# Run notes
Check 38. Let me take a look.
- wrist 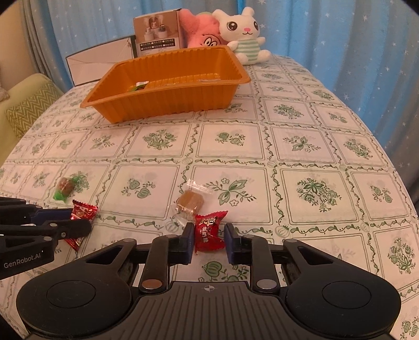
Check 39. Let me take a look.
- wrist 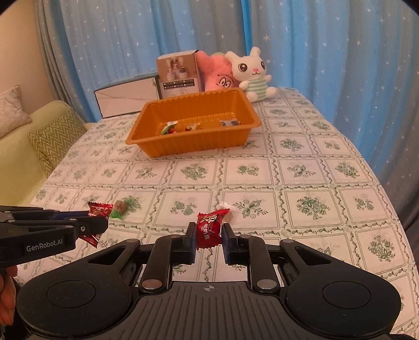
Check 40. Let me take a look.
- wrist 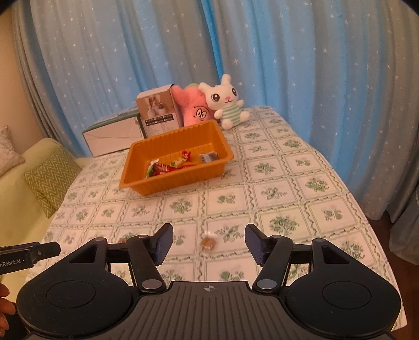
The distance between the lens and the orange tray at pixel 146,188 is 45.5 cm.
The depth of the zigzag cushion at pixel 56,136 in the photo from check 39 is 98.6 cm.
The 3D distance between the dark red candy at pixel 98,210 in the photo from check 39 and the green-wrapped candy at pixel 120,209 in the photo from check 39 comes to 10.7 cm.
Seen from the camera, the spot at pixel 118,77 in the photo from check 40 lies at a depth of 88.2 cm.
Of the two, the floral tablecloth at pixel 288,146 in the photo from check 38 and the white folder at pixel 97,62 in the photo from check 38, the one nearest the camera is the floral tablecloth.
